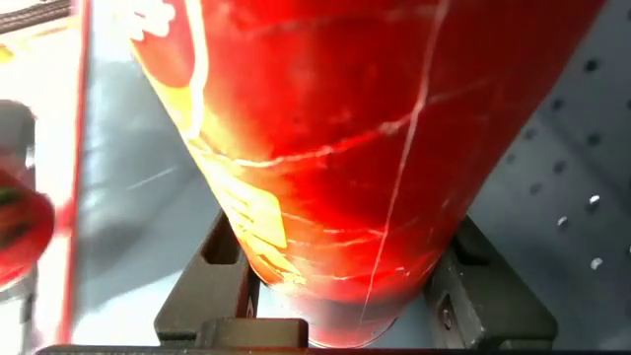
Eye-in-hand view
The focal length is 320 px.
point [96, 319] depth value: 19 cm
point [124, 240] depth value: 22 cm
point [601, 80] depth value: 15 cm
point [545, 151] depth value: 19 cm
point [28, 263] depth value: 16 cm
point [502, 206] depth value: 22 cm
